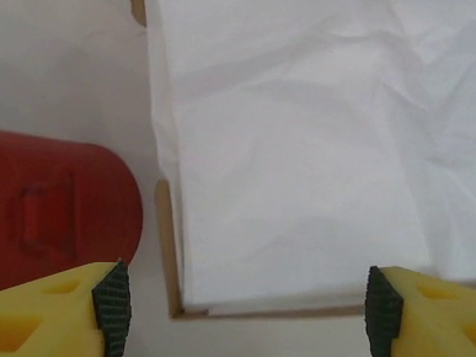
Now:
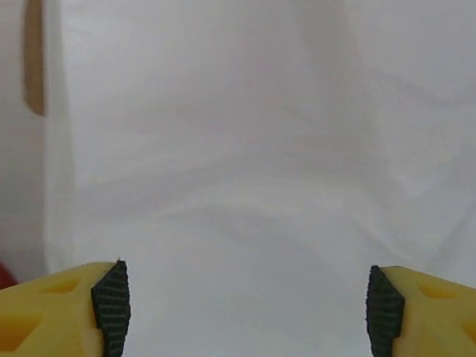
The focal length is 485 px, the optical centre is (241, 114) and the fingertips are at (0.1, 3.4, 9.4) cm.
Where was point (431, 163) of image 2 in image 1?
[441, 37]
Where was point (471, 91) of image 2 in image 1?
out of view
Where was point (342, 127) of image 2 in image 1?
[371, 15]
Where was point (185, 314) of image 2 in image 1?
[258, 159]
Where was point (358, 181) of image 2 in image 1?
[385, 53]
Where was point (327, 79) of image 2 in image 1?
out of view
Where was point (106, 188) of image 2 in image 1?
[195, 76]
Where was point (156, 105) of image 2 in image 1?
[229, 11]
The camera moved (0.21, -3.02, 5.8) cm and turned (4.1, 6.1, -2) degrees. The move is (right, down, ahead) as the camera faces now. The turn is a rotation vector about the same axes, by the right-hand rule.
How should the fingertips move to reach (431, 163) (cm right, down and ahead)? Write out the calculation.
In image 1: (441, 37)
Lens distortion: small
Corrected for the turn = (441, 37) rotated by (-4.1, -6.1, 2) degrees = (383, 80)
Disparity in y = 80 − 163 = -83 px
Pixels from centre = 80 − 114 = -34 px
Depth = (focal length × move down − pixels from centre × move ahead) ÷ disparity = (485 × (-3.02) − (-34) × 5.8) ÷ (-83) = (-1464.7 − (-197.2)) ÷ (-83) = -1267.5 ÷ (-83) = 15.3 cm
Right of the camera = (x − centre x) × depth ÷ focal length = (431 − 241) × 15.3 ÷ 485 = 6.0 cm
Down from the camera = (y − centre y) × depth ÷ focal length = (163 − 114) × 15.3 ÷ 485 = 1.5 cm
Offset = (right, down, depth) − fingertips = (6.0, 1.5, 15.3) − (0.1, 3.4, 9.4) = (5.9, -1.9, 5.9) cm
Between the fingers? no
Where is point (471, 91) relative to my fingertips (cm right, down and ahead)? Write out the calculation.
In image 1: out of view, so can't triangulate
Depth by eye ≈ 15.5 cm
Right of the camera = (x − centre x) × depth ÷ focal length = (471 − 241) × 15.5 ÷ 485 = 7.4 cm
Down from the camera = (y − centre y) × depth ÷ focal length = (91 − 114) × 15.5 ÷ 485 = -0.7 cm
Offset = (right, down, depth) − fingertips = (7.4, -0.7, 15.5) − (0.1, 3.4, 9.4) = (7.3, -4.1, 6.1) cm
Between the fingers? no
